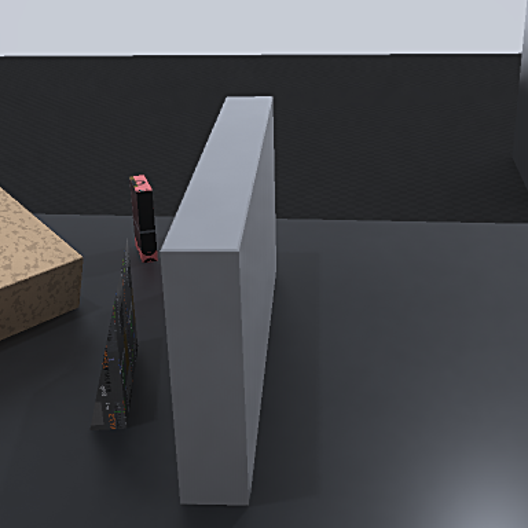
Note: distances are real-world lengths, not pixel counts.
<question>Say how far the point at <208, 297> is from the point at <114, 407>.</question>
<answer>roughly 119 mm</answer>
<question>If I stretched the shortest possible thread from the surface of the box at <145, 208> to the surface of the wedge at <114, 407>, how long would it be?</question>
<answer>roughly 120 mm</answer>
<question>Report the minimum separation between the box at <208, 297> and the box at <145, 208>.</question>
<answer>roughly 57 mm</answer>
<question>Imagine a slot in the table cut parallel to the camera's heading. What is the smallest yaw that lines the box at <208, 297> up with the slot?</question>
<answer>roughly 4°</answer>
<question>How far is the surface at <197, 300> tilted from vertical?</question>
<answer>roughly 0°</answer>
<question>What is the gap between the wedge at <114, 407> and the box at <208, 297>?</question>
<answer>roughly 36 mm</answer>
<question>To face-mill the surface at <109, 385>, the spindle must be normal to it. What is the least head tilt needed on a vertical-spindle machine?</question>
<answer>roughly 90°</answer>
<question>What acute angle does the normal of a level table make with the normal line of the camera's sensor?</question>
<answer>roughly 66°</answer>
